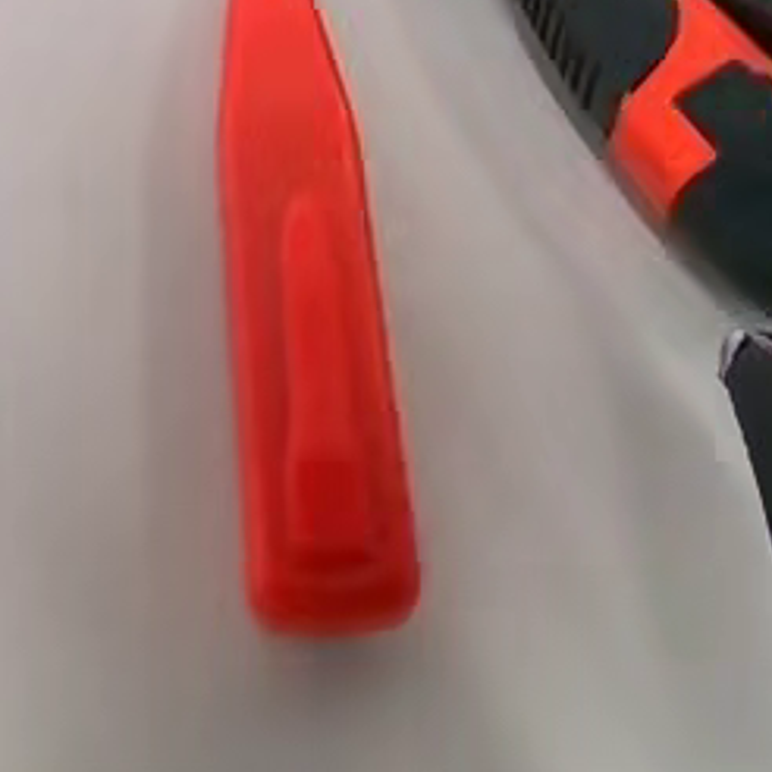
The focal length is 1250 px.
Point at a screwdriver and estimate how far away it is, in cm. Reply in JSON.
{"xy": [327, 528], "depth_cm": 11.5}
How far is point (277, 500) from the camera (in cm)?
11.8
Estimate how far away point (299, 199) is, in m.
0.13
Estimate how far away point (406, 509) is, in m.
0.12
